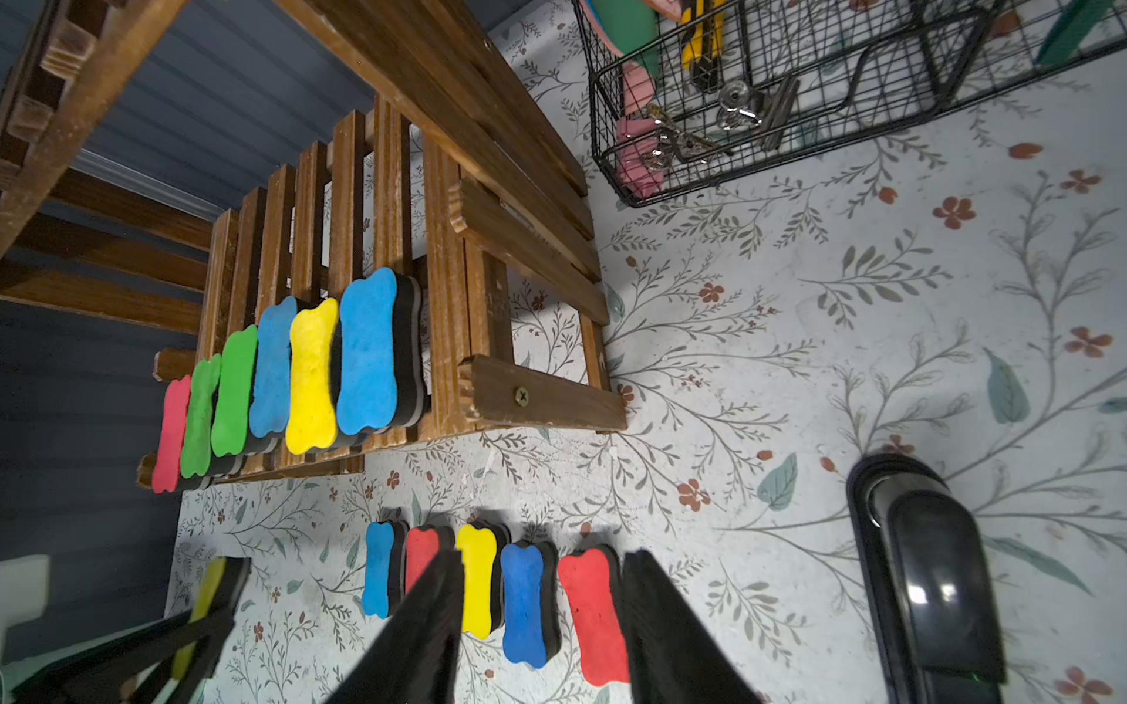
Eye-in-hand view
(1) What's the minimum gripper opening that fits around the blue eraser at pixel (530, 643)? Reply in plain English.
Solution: Roughly 0.035 meters.
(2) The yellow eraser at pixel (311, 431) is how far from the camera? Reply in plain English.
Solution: Approximately 0.193 meters.
